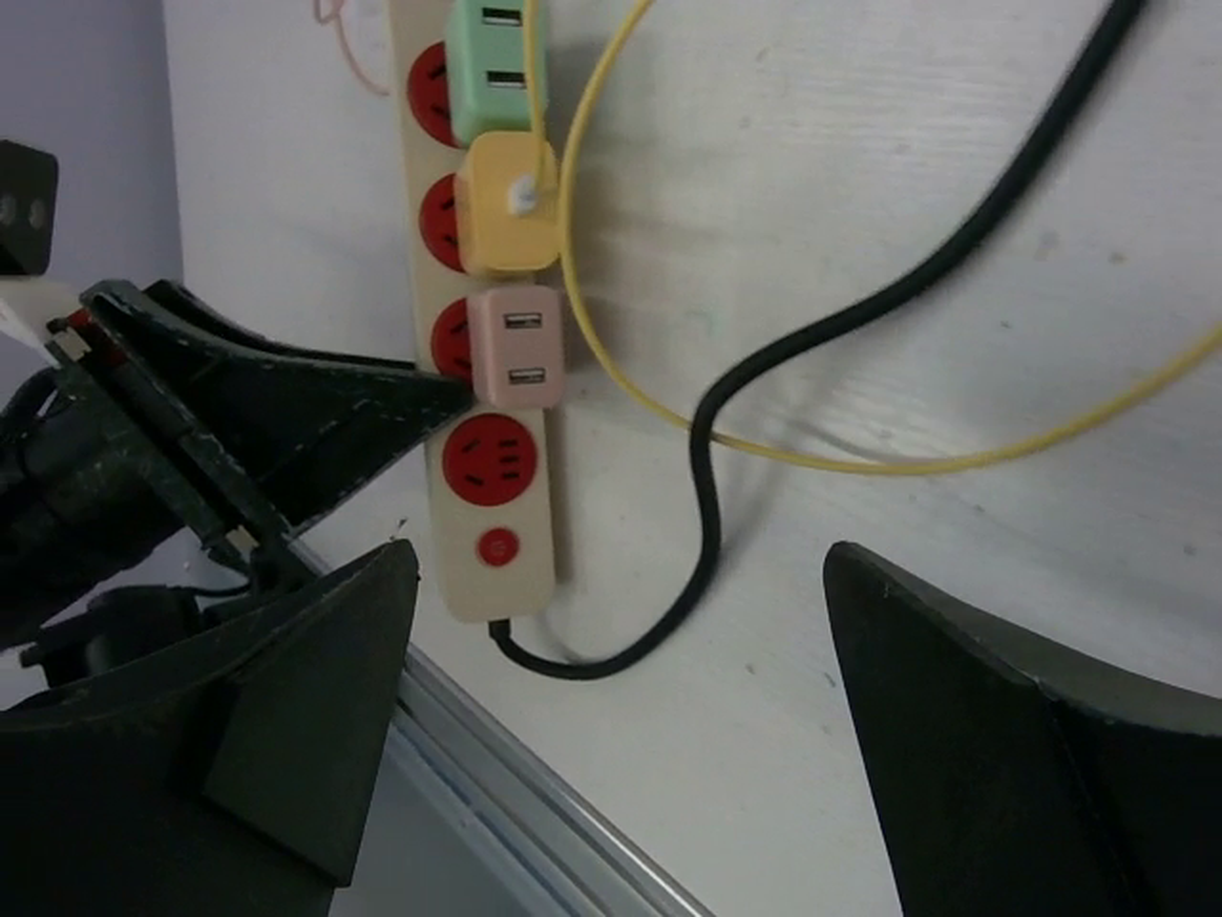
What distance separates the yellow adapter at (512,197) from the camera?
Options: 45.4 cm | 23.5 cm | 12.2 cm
23.5 cm
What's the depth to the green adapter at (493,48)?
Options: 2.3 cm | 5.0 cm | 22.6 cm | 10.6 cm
22.6 cm
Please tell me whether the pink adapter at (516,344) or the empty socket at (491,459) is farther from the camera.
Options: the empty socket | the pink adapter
the empty socket
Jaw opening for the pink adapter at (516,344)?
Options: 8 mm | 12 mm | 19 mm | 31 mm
31 mm
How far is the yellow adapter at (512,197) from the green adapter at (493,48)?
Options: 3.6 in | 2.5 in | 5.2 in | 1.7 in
1.7 in
